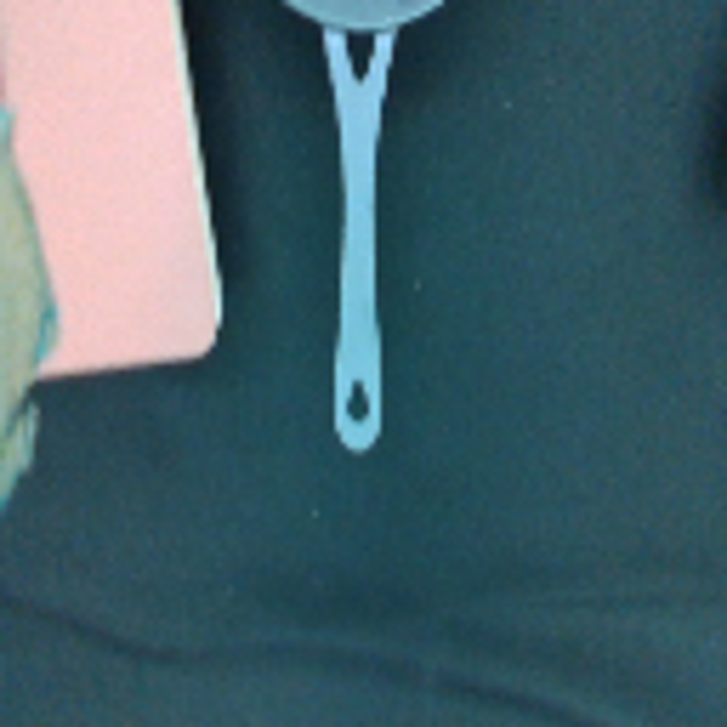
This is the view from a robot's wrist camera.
**What's the range from the camera to the stove at (110, 201)? Answer in a sentence.**
It's roughly 223 millimeters from the lens.

**How much distance separates the camera from the point at (264, 93)? Tell me briefly.**
Somewhere near 244 millimeters.

**Now find how far the stove at (110, 201) is from the point at (451, 320). Tell me briefly.**
Around 129 millimeters.

